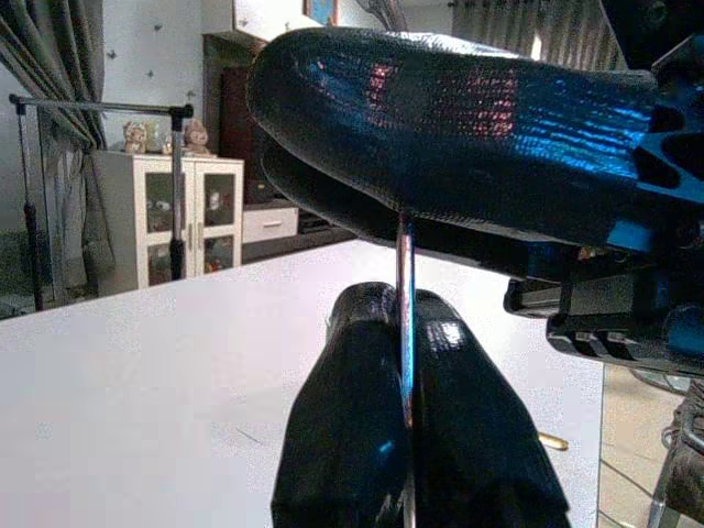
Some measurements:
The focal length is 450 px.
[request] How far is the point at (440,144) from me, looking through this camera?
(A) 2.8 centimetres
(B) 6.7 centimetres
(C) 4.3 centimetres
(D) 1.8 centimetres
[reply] (B)
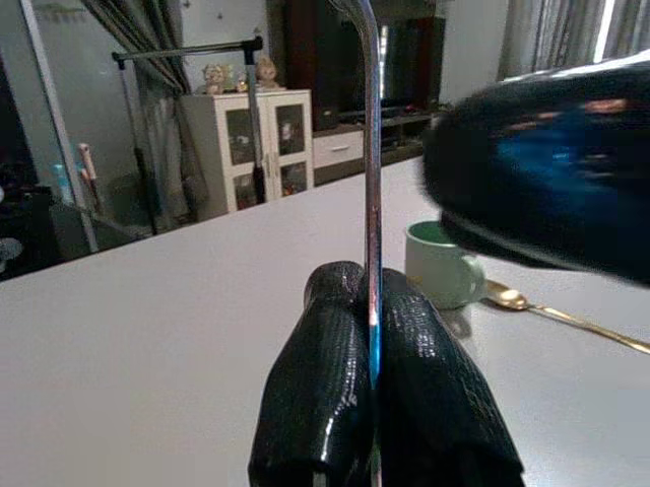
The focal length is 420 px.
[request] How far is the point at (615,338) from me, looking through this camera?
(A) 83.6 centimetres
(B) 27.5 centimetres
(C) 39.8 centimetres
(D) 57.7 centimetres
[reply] (C)
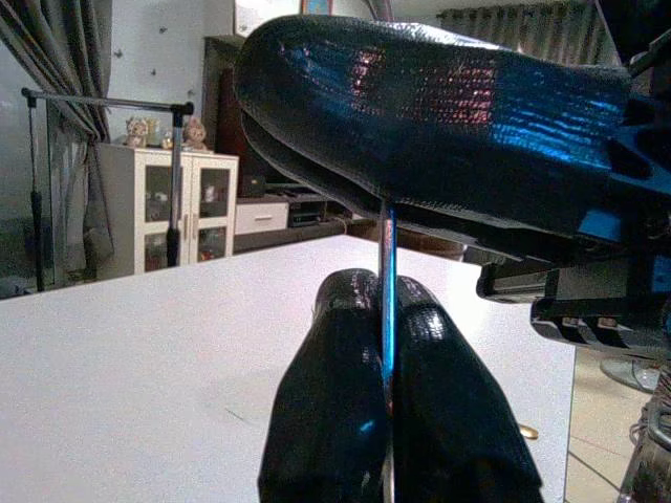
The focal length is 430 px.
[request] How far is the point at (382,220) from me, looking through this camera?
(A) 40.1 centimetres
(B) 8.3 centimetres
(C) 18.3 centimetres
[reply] (B)
